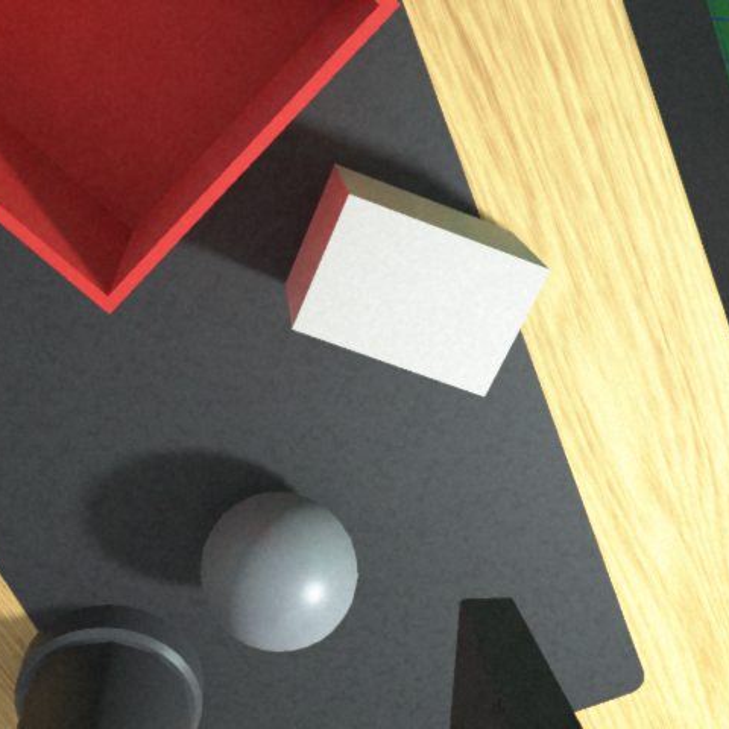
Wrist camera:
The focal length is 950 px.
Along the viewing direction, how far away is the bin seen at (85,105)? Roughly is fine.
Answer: 36 centimetres or so.
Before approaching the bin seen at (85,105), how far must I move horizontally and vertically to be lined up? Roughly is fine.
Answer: 4 centimetres to the left and 3 centimetres up.
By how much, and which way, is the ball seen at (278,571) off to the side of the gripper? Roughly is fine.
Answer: Roughly 3 centimetres to the right.
